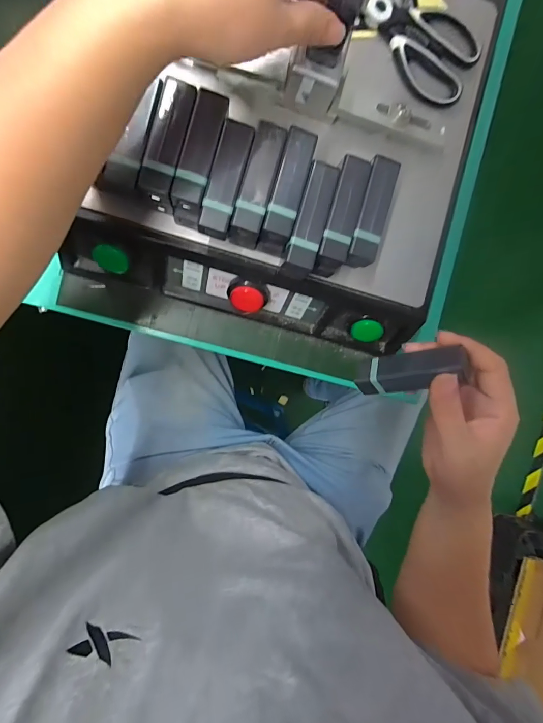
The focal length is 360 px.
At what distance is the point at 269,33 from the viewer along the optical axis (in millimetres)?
220

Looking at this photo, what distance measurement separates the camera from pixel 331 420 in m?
0.643

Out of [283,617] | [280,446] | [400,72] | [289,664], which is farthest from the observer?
[280,446]

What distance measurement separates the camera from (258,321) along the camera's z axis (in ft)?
1.382

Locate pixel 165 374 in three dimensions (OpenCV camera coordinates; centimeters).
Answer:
(-15.7, 2.0, 52.8)

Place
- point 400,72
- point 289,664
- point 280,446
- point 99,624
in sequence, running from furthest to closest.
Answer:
point 280,446
point 400,72
point 289,664
point 99,624

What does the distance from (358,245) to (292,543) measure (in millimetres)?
299

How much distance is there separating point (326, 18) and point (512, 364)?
161.2 centimetres

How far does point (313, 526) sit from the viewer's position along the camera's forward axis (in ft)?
1.399

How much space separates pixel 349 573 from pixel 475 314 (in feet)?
5.301

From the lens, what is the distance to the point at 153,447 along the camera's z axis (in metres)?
0.527

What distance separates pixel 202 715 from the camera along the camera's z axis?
18.0cm

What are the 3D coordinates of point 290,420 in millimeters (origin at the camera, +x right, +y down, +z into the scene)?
(59, 187, 1139)

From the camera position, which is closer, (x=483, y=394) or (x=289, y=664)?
(x=289, y=664)

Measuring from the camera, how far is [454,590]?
32.9 cm

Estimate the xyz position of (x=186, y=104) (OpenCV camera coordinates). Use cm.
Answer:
(-6.7, -20.4, 28.2)

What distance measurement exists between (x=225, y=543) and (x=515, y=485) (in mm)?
1399

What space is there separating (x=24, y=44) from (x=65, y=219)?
87 mm

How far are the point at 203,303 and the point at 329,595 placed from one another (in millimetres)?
308

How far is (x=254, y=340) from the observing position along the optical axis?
1.412 ft

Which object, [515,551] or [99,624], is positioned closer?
[99,624]

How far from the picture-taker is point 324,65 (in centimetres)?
29.4

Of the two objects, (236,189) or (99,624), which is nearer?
(99,624)
